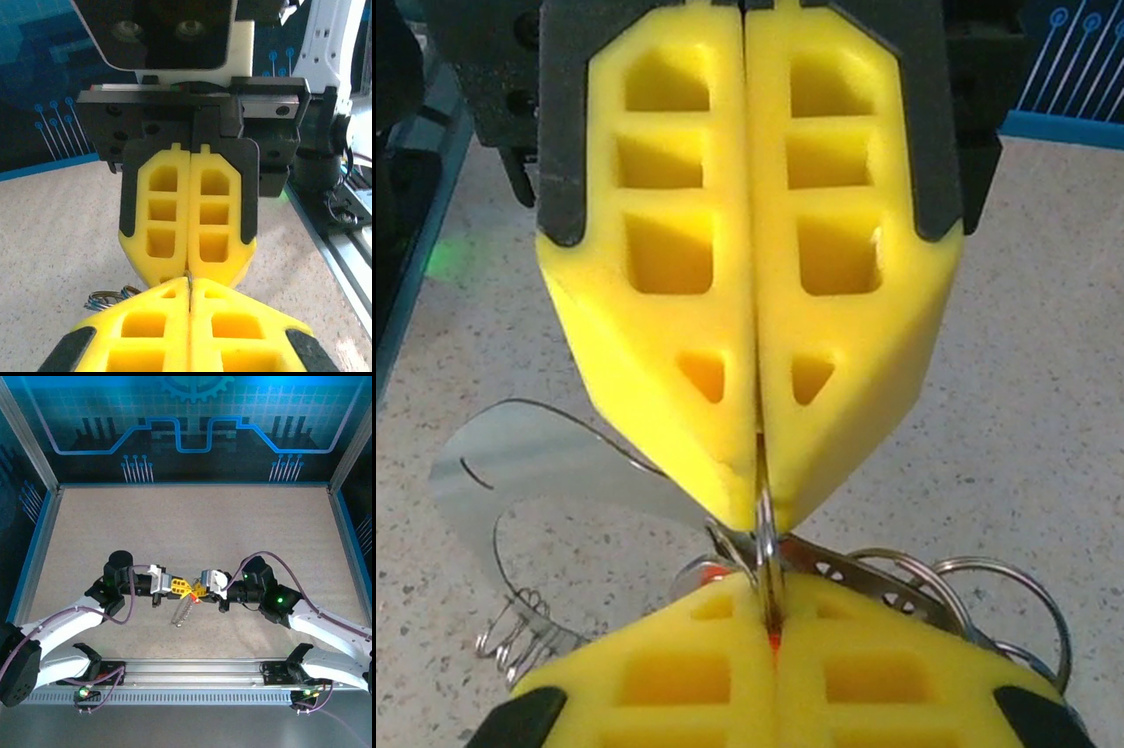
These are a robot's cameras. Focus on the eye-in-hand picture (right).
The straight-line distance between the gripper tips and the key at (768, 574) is 0.02 meters.
